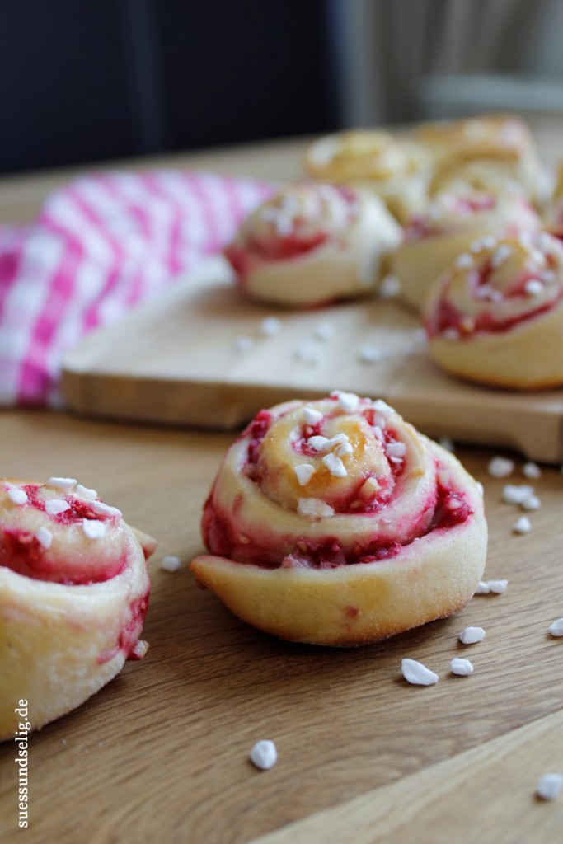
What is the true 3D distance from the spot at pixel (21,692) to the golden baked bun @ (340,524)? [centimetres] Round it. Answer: 9 centimetres
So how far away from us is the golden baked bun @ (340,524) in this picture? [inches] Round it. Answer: 14 inches
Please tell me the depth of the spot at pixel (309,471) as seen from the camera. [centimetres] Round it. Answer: 37 centimetres
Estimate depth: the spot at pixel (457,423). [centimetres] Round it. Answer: 48 centimetres
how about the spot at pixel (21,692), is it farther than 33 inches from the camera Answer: no
